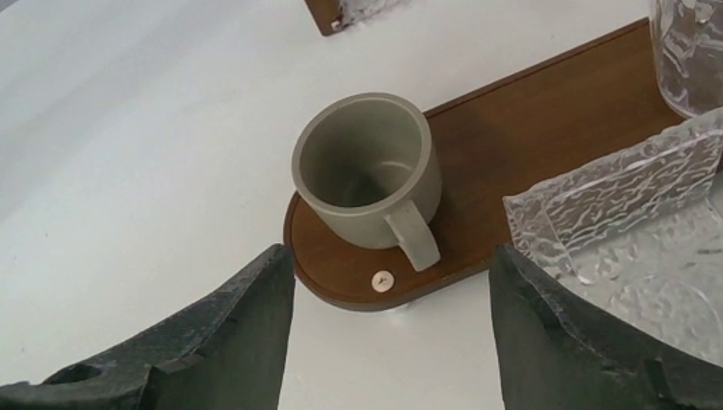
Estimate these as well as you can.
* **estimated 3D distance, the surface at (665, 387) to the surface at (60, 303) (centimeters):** 39.5
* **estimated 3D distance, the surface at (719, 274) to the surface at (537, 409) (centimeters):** 21.7
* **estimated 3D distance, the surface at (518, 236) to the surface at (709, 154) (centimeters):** 8.9
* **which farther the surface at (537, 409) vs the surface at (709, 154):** surface at (709, 154)
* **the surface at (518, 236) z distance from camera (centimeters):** 24.0
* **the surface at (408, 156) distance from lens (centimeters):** 29.9
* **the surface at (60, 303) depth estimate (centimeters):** 38.9
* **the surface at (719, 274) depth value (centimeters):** 27.0
